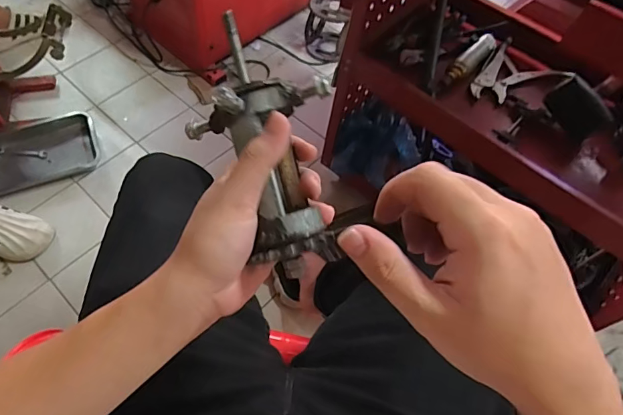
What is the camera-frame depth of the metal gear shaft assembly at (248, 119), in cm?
27.2
